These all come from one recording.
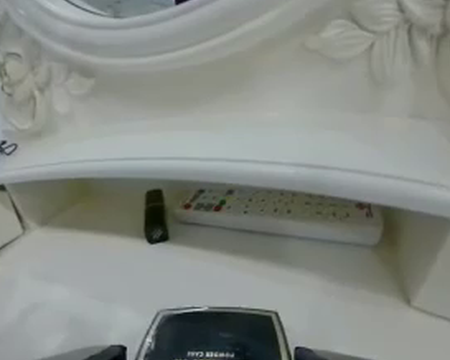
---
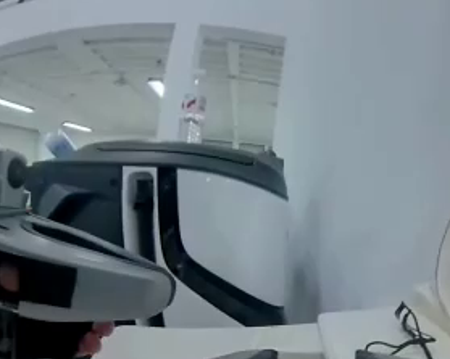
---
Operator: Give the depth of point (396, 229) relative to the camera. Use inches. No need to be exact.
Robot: 12
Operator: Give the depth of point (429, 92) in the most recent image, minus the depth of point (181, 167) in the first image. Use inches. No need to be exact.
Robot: 5
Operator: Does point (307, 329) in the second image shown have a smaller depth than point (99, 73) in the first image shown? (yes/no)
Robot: No.
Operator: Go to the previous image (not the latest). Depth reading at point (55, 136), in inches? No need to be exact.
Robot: 12
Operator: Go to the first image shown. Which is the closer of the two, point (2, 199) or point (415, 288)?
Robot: point (415, 288)
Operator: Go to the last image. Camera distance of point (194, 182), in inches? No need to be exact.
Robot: 21
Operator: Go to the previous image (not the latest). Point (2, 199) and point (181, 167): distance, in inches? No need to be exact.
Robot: 10
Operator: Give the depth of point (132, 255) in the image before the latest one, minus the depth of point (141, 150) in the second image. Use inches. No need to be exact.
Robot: -14
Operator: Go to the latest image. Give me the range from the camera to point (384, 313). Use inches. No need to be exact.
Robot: 8
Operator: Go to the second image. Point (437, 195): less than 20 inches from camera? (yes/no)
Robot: Yes.
